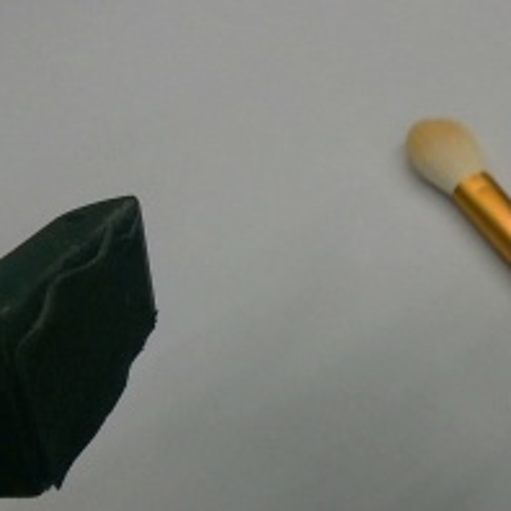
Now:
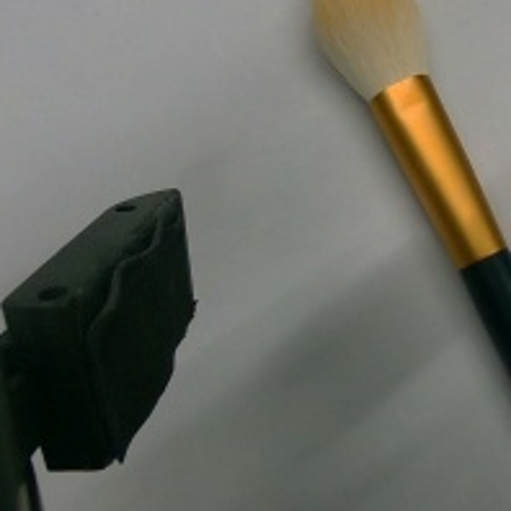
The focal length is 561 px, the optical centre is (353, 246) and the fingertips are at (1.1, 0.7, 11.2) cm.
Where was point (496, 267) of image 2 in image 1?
out of view
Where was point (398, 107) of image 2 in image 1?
[472, 191]
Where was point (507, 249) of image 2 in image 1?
out of view
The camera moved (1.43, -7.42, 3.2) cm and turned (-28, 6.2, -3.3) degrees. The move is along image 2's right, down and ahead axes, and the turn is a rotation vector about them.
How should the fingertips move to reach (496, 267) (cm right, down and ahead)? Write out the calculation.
Match in image 1: out of view, so can't triangulate
Depth by eye: about 13.1 cm
Right of the camera = (x - centre x) * depth / focal length = (496 - 353) * 13.1 / 561 = 3.3 cm
Down from the camera = (y - centre y) * depth / focal length = (267 - 246) * 13.1 / 561 = 0.5 cm
Offset = (right, down, depth) - fingertips = (3.3, 0.5, 13.1) - (1.1, 0.7, 11.2) = (2.2, -0.2, 1.9) cm
Would the fingertips close on that exact spot? no
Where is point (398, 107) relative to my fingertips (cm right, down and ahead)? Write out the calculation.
Match in image 1: (472, 191)
Lens distortion: small
Corrected for the turn = (472, 191) rotated by (28, -6.2, 3.3) degrees = (437, -115)
Shift in y = -115 - 107 = -222 px
Pixels from centre = -115 - 246 = -361 px
Depth = (focal length * move down - pixels from centre * move ahead) / shift = (561 * (-7.42) - (-361) * 3.2) / (-222) = (-4162.62 - (-1155.2)) / (-222) = -3007.42 / (-222) = 13.5 cm
Right of the camera = (x - centre x) * depth / focal length = (398 - 353) * 13.5 / 561 = 1.1 cm
Down from the camera = (y - centre y) * depth / focal length = (107 - 246) * 13.5 / 561 = -3.3 cm
Offset = (right, down, depth) - fingertips = (1.1, -3.3, 13.5) - (1.1, 0.7, 11.2) = (0.0, -4.0, 2.3) cm
Would the fingertips close on that exact spot? no
